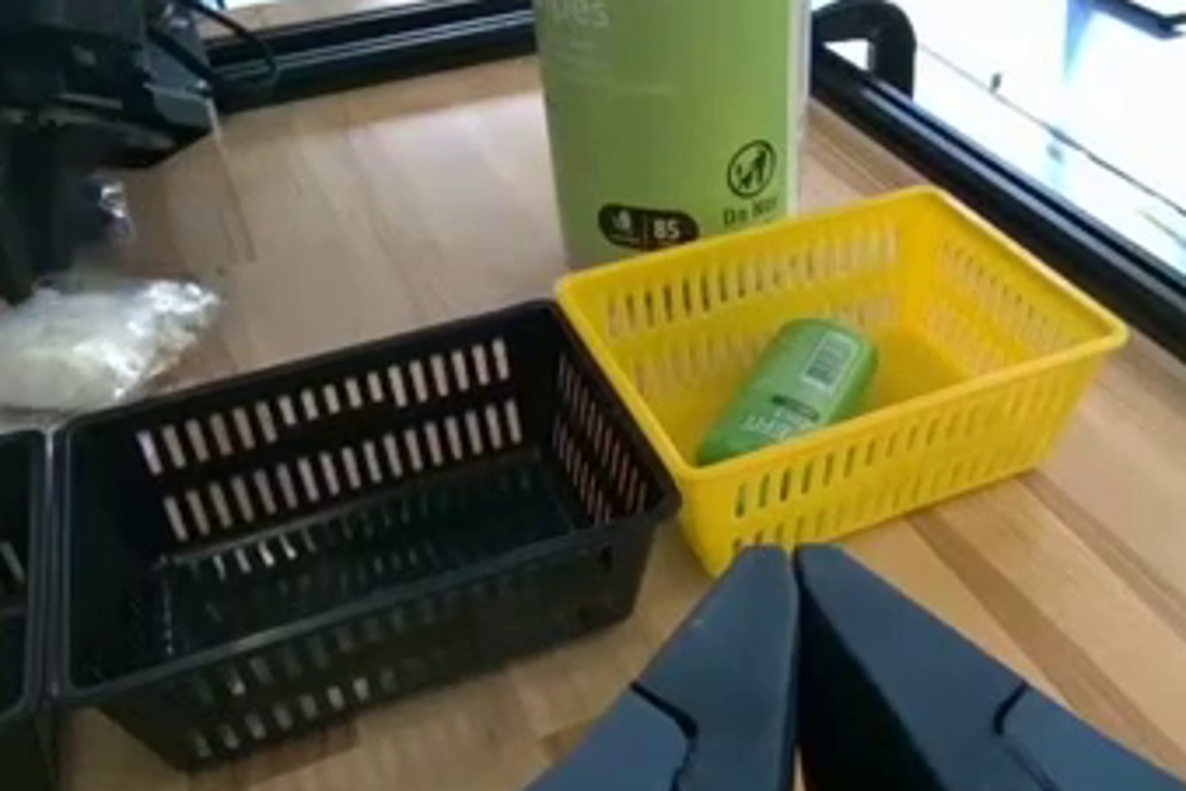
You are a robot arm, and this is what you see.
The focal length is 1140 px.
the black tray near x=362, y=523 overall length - 6.0 inches
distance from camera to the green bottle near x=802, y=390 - 14.8 inches
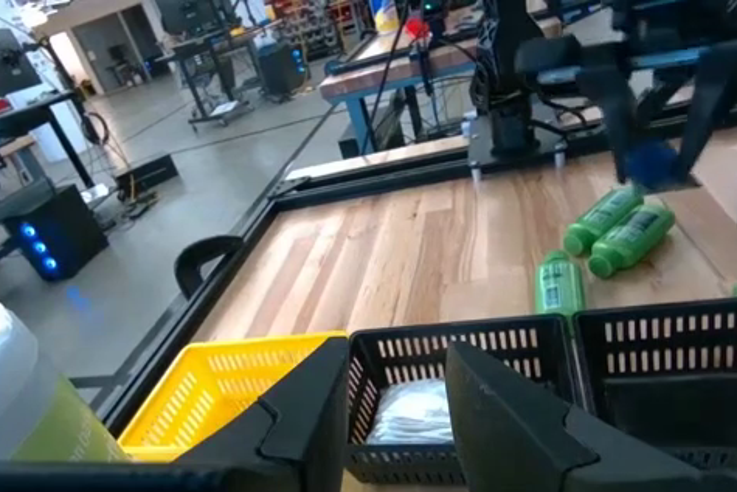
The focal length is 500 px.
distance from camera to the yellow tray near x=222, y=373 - 16.8 inches
